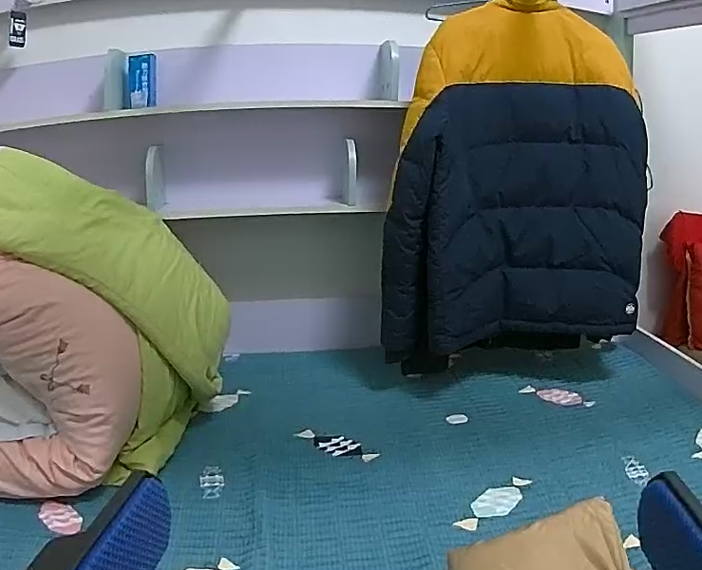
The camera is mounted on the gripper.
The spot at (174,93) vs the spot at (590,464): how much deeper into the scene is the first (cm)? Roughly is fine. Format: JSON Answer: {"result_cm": 46}
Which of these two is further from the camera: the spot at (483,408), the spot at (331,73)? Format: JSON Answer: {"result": "spot at (331,73)"}
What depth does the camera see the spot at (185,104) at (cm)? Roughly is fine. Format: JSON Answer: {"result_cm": 145}
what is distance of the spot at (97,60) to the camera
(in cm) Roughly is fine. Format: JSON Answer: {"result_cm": 140}
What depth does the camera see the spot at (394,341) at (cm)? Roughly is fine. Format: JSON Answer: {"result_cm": 134}
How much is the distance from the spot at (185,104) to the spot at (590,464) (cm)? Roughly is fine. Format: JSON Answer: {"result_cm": 128}
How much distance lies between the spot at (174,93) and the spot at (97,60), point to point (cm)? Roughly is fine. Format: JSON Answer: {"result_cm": 25}
